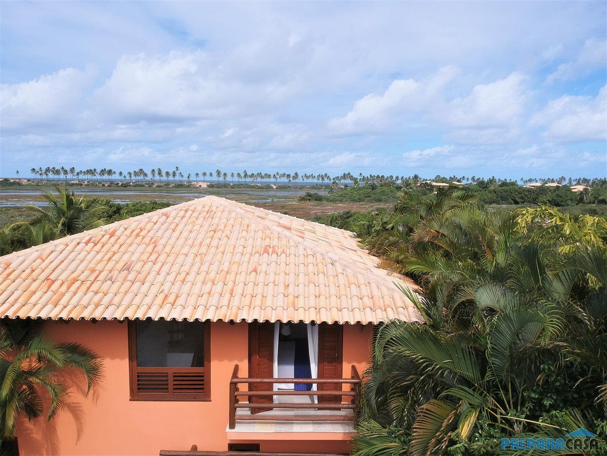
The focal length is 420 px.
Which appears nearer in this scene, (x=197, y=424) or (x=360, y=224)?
(x=197, y=424)

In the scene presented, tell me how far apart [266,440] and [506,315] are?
5.62 metres

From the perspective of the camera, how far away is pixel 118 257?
884cm

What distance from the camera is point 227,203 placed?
11852mm

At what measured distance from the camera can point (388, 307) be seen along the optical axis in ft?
25.1

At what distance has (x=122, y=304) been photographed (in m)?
7.49

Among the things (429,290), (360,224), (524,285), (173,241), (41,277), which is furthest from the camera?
(360,224)

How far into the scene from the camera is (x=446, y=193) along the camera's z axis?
36.7ft

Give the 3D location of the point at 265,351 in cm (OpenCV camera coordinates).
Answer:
(-75, 243, 830)

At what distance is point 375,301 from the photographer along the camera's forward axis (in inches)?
307

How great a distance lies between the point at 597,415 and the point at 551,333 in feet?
3.26

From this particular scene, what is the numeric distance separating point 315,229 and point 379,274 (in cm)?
511

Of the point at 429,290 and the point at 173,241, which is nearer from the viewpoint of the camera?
the point at 429,290

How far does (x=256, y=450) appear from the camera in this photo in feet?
30.0

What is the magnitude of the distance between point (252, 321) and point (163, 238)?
3.52 m

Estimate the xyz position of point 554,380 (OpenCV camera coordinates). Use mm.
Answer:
(2806, 1704, 4703)

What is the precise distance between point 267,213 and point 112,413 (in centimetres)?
748

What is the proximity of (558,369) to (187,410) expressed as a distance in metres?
6.49

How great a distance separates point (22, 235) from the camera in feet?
45.2

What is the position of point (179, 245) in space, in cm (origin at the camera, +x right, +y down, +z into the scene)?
(-278, 39, 941)

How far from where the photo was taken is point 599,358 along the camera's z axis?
174 inches

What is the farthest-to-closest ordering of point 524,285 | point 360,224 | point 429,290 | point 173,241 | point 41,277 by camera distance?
point 360,224 > point 173,241 > point 41,277 > point 429,290 > point 524,285

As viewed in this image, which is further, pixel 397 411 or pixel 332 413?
pixel 332 413
